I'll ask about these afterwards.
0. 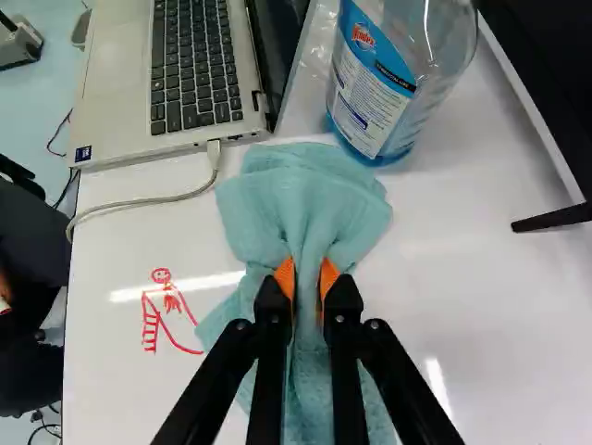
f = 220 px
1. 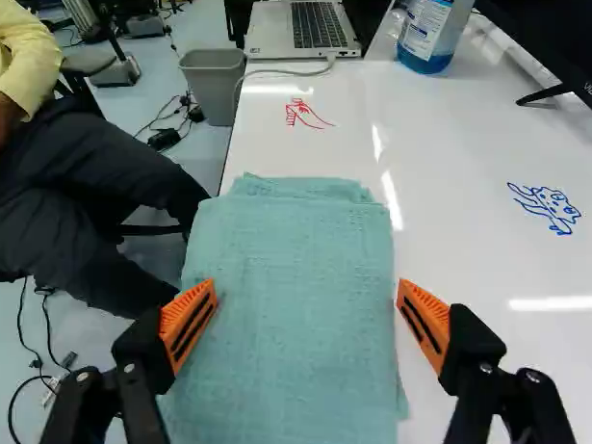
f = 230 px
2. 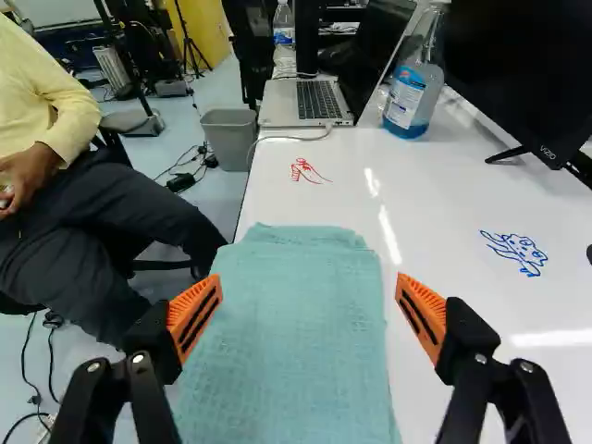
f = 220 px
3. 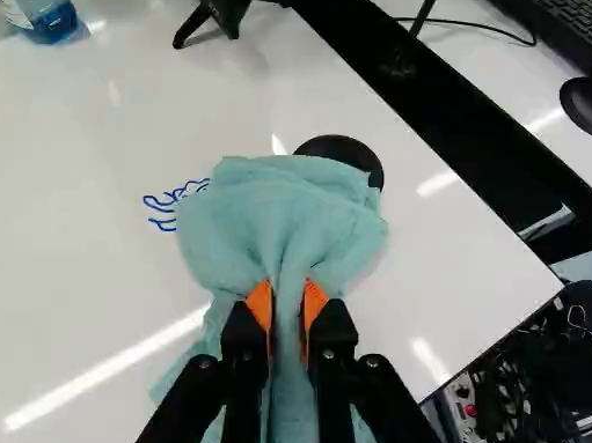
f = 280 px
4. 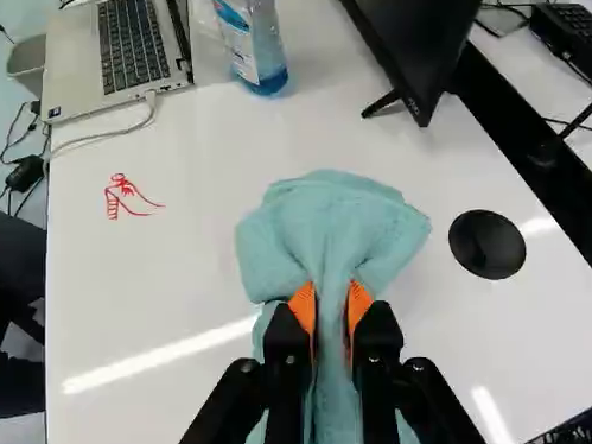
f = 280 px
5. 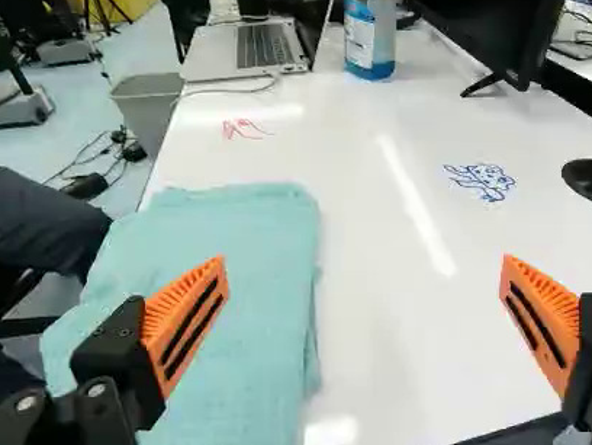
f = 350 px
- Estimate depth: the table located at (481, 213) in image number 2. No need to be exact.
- 328 mm.
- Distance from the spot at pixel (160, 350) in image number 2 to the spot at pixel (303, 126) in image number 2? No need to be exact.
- 498 mm.
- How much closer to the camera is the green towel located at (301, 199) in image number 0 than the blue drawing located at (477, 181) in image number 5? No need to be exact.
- 177 mm.
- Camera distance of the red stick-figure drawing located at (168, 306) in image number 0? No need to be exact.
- 204 mm.
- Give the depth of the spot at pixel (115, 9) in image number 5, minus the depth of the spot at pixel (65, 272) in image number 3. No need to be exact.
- 3647 mm.
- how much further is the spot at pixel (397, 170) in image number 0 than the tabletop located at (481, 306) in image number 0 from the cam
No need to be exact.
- 39 mm.
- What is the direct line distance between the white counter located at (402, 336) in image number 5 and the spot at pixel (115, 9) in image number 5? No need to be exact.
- 4753 mm.
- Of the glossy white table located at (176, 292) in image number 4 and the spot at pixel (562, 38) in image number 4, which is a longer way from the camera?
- The spot at pixel (562, 38) in image number 4.
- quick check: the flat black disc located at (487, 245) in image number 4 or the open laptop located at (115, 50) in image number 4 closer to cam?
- The flat black disc.
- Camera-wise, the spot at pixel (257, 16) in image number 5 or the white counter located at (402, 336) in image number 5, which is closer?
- The white counter located at (402, 336) in image number 5.
